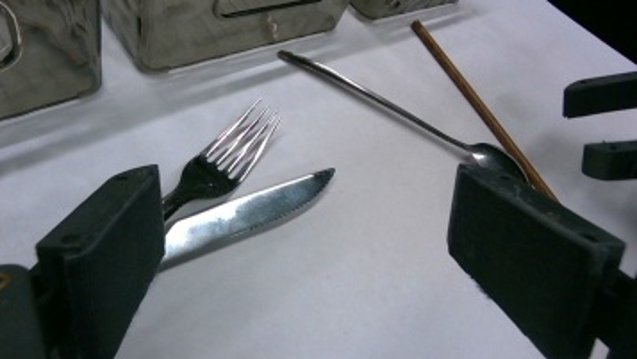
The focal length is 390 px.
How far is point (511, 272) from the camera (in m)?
0.077
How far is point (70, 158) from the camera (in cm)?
16.3
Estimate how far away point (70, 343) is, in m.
0.066
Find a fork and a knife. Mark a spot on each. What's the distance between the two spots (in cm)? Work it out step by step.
Fork: at (227, 154), depth ≈ 18.9 cm
Knife: at (256, 208), depth ≈ 17.3 cm
Offset in the image plane ≈ 2.8 cm
Depth offset = 18.9 - 17.3 = 1.6 cm
Total distance = √(offset in the image plane² + depth offset²) = √(2.8² + 1.6²) = 3.2 cm
